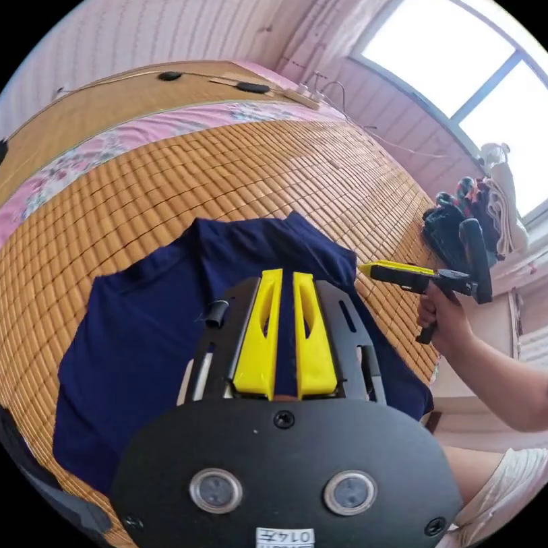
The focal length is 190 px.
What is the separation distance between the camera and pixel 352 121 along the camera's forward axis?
85.8 centimetres

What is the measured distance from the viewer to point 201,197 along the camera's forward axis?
13.19 inches

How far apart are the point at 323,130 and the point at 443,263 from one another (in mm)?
726

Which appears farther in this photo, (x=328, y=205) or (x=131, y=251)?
(x=328, y=205)

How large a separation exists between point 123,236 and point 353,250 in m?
0.458

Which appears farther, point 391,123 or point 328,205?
point 391,123

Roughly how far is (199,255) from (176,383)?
0.182m

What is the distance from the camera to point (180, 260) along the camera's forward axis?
0.271m

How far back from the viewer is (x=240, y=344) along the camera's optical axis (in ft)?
0.248

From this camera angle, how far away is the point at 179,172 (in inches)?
13.45

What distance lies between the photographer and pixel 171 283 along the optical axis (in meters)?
0.256

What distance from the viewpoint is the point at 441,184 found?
1.020 m

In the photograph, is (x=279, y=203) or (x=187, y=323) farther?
(x=279, y=203)

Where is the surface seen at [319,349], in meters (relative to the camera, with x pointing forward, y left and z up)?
(0.073, -0.018, -0.031)

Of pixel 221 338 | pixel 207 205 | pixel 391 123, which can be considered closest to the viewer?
pixel 221 338

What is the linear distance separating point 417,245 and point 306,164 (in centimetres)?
45.3

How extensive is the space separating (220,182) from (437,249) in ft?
2.396

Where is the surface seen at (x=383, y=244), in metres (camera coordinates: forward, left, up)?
(0.449, -0.290, 0.079)

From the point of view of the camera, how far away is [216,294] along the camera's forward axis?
0.267 m

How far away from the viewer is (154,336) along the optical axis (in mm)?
222

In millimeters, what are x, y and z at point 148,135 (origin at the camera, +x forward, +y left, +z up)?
(359, 341, 359)

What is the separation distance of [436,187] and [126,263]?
1845 millimetres

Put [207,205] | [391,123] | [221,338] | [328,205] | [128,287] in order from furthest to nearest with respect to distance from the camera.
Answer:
1. [391,123]
2. [328,205]
3. [207,205]
4. [128,287]
5. [221,338]
